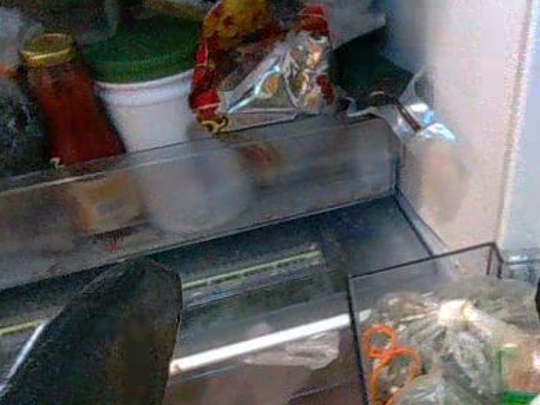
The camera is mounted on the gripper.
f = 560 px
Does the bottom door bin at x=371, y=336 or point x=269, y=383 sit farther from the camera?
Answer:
point x=269, y=383
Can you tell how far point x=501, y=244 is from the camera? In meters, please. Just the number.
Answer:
0.284
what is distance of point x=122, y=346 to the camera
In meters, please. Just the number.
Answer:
0.075
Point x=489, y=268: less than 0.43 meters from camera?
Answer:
Yes
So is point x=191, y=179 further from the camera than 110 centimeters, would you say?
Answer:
No
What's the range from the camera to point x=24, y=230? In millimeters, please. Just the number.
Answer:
461
